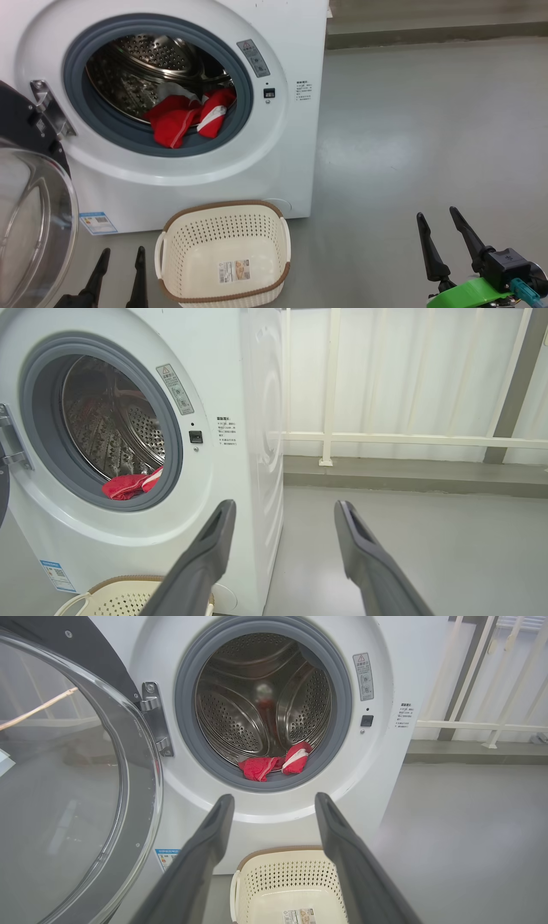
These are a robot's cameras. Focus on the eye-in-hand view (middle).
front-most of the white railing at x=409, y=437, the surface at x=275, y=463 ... the surface at x=275, y=463
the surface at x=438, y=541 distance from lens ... 837 millimetres
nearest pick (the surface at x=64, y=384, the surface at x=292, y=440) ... the surface at x=64, y=384
